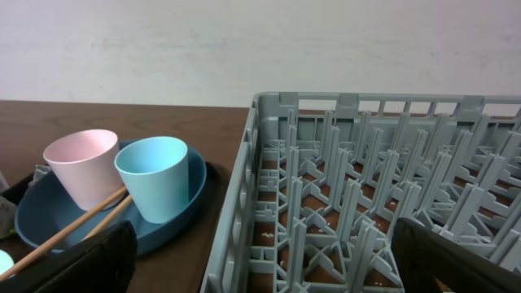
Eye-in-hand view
Input: Which half, bottom or top, does the light blue cup occupy after the frame is given a three-quarter turn clockwise?
Output: bottom
Input: If this photo were rotated 180 degrees, would the light blue cup end up left of centre?
Output: no
